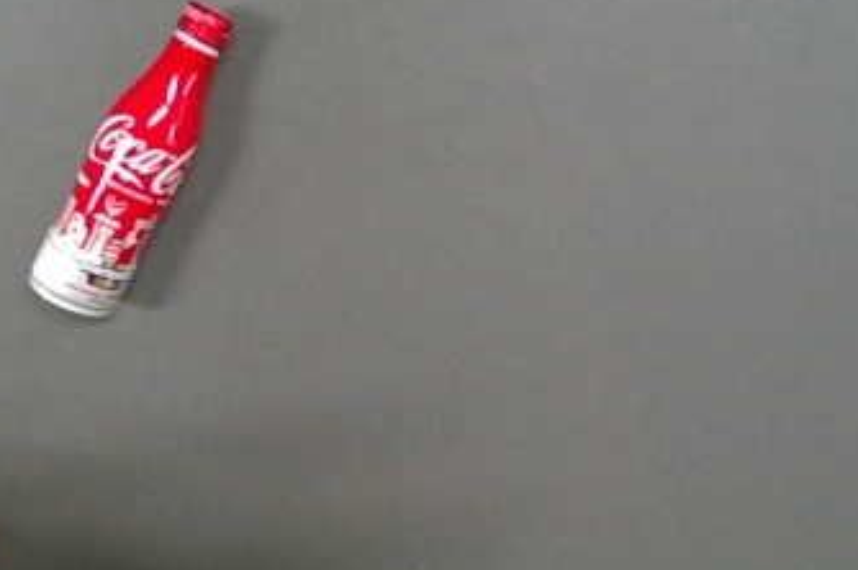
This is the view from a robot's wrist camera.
Please, the length of the red cola bottle at column 129, row 170, in metres?
=> ~0.202 m
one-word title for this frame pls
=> Bottle
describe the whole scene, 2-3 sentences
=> A red Coca-Cola bottle with a white base lies at an angle in the upper left, its cap pointing towards the top of the frame. It casts a soft shadow to its right. The rest of the view is an empty, plain grey surface.
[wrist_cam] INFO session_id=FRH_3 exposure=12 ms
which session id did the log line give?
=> The session id is FRH_3.
How wide is the red cola bottle at column 129, row 170 where the fingers would close on it, in metres?
=> ~0.055 m
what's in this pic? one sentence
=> A red and white Coca-Cola bottle is lying on a plain grey surface.
